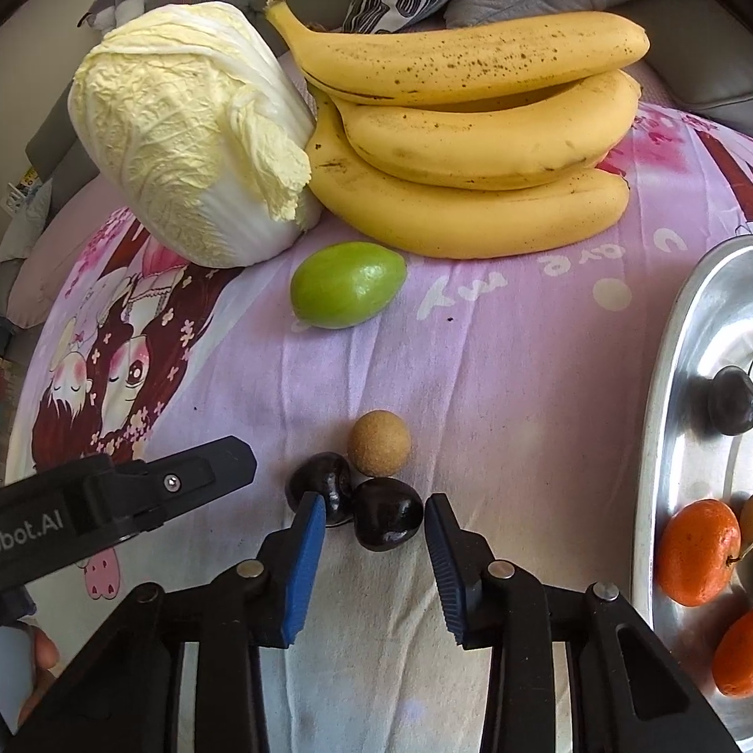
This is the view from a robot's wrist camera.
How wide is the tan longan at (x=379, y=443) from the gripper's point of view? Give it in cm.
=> 2.4
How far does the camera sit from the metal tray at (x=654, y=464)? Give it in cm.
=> 8.0
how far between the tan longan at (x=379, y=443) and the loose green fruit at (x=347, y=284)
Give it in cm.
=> 6.8
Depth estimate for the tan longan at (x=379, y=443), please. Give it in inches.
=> 5.1
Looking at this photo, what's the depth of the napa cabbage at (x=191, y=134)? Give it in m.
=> 0.095
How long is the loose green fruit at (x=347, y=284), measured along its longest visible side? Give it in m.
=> 0.055
